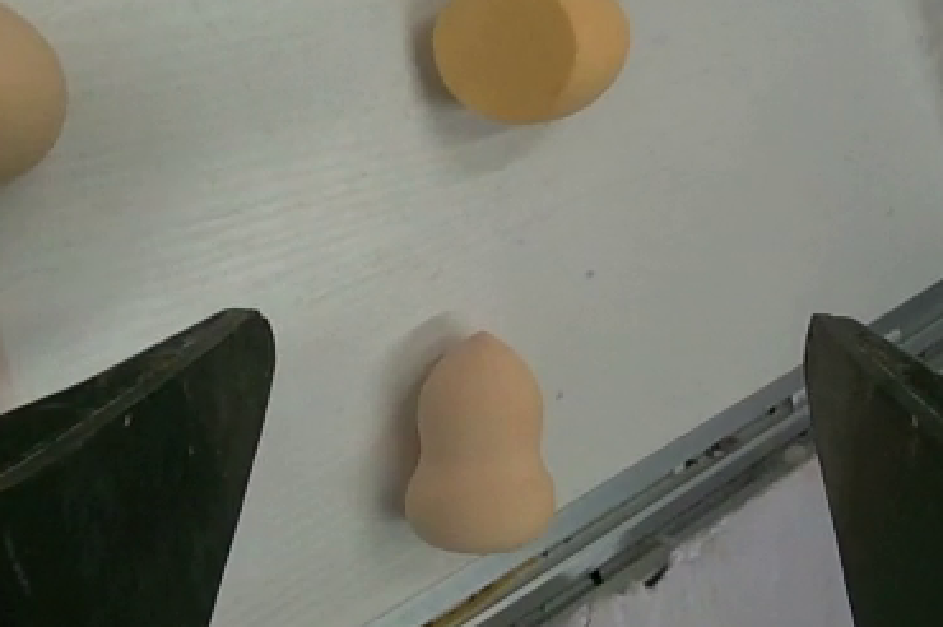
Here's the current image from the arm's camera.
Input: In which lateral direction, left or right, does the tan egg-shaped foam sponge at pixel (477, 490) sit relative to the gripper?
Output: left
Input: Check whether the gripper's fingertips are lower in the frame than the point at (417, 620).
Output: No.
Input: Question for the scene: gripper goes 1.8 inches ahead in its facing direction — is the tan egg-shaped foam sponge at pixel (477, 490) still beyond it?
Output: No.
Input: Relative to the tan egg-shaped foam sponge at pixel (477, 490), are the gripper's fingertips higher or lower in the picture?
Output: Higher.
